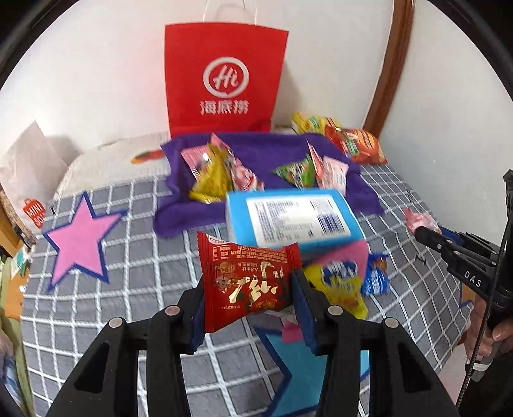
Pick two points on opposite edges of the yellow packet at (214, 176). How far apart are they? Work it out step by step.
Physical size ≈ 4.8 cm
Edge pixels: (200, 171), (232, 183)
Size in pixels = √((232 − 200)² + (183 − 171)²) = 34 px
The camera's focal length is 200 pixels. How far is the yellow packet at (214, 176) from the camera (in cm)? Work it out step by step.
Depth = focal length × physical size / size in pixels = 200 × 4.8 / 34 = 28.2 cm
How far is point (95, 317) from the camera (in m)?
0.155
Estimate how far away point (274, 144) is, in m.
0.401
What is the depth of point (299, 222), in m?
0.210
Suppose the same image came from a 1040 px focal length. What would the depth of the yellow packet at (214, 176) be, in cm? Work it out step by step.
Depth = focal length × physical size / size in pixels = 1040 × 4.8 / 34 = 146.8 cm
